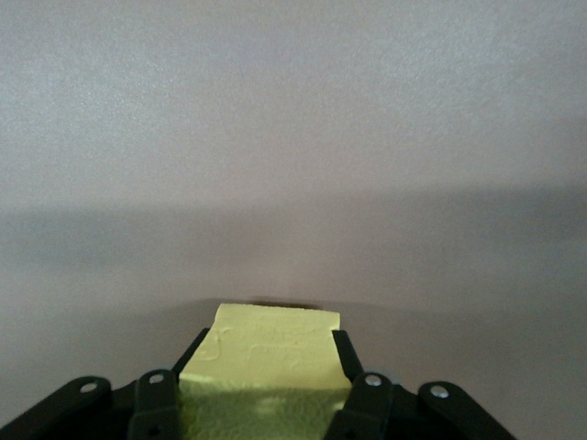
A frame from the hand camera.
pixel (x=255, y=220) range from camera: 7.1 inches
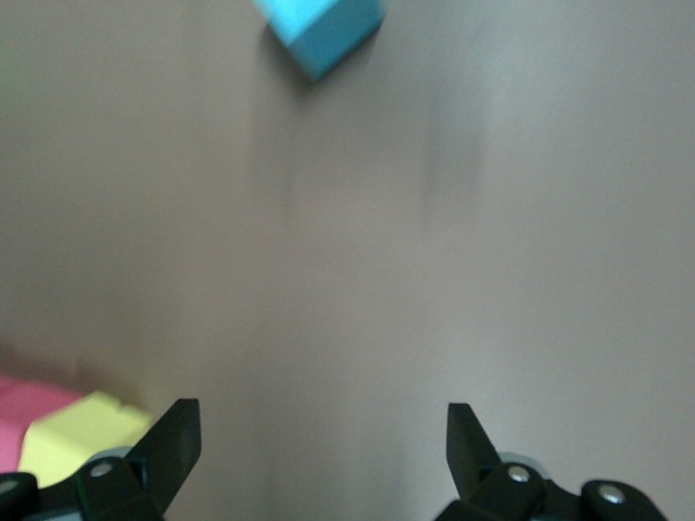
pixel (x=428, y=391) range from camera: 12.2 inches
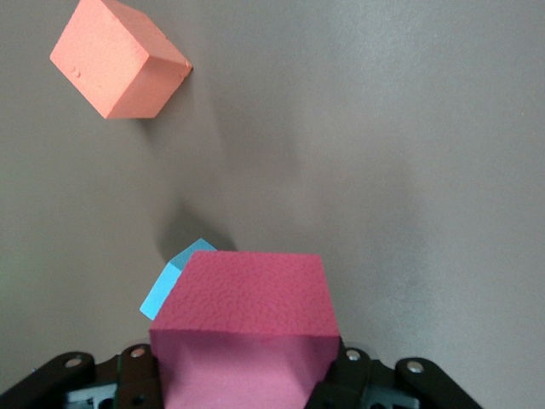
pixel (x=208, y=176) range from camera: 11.7 inches
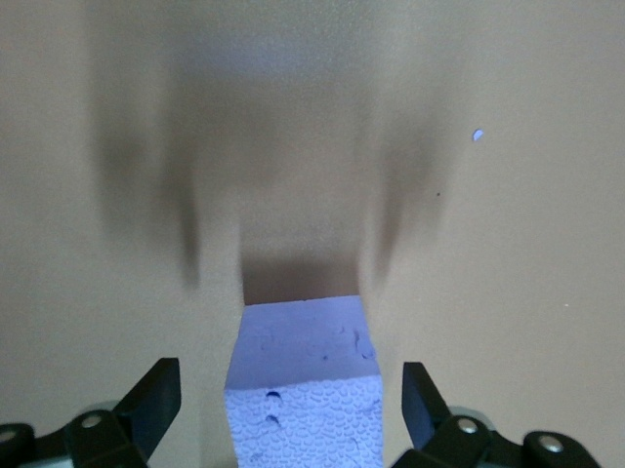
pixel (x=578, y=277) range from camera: 7.8 inches
